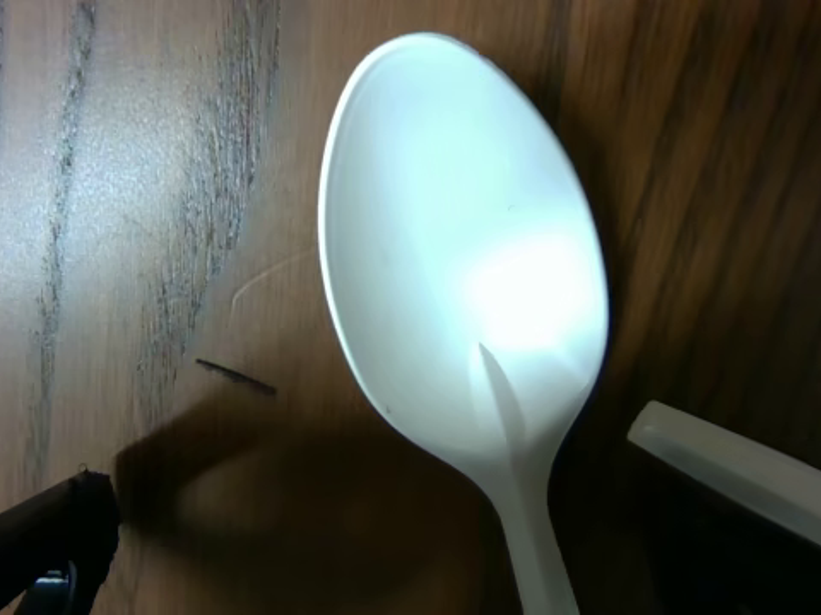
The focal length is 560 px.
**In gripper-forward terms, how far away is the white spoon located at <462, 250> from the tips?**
approx. 8 mm

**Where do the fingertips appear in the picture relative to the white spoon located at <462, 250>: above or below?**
below

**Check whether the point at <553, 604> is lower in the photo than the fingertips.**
yes

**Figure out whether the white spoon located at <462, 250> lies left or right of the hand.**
right

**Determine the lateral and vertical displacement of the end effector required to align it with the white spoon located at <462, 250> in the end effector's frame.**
right: 14 mm, up: 43 mm

